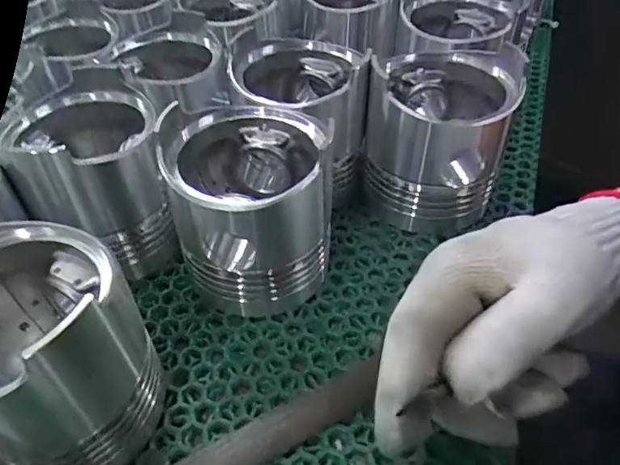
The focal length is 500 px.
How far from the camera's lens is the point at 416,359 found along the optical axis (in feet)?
0.579

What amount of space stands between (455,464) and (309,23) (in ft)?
1.034

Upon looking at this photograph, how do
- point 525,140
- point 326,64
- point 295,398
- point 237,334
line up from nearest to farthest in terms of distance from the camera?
1. point 295,398
2. point 237,334
3. point 326,64
4. point 525,140

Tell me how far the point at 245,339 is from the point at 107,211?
10.4cm

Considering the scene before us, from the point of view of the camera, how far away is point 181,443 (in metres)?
0.225

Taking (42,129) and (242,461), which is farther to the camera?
(42,129)

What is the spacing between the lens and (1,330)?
221 millimetres

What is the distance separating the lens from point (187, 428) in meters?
0.230

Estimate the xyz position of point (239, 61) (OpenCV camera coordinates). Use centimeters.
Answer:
(-4.2, -10.3, 29.7)

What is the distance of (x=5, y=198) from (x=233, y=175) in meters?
0.116

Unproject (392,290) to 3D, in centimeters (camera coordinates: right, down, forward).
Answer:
(4.8, 3.3, 28.9)

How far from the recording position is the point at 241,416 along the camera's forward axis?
235 millimetres

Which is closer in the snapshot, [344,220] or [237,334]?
[237,334]

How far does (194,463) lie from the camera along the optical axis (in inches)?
8.46

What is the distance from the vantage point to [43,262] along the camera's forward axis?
0.701ft

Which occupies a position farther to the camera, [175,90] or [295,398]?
[175,90]

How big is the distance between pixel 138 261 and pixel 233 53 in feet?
0.450

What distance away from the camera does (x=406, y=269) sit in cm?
30.0

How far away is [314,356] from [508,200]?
0.578 ft

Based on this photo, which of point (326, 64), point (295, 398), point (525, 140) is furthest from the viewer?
point (525, 140)

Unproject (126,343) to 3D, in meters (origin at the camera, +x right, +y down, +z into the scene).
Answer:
(-0.079, 0.048, 0.211)

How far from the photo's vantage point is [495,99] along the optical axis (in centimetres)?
30.3

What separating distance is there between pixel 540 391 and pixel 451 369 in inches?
1.93
